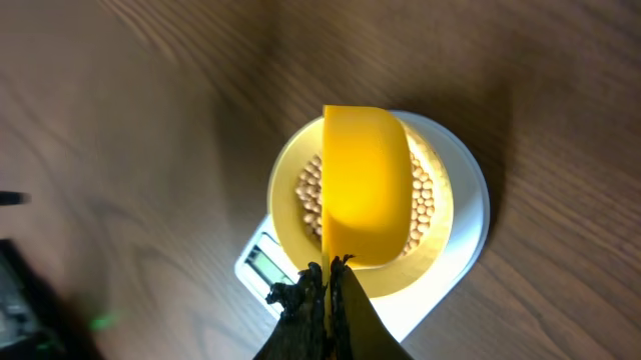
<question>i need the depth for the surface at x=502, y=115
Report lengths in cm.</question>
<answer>24.4</answer>
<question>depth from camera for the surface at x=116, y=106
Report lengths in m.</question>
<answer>0.404</answer>
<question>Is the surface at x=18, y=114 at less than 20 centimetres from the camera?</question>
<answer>nope</answer>
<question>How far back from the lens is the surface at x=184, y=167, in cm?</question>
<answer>36.1</answer>
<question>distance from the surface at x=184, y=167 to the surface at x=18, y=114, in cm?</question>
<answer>34.2</answer>
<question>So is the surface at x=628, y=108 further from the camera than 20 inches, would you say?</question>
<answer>nope</answer>
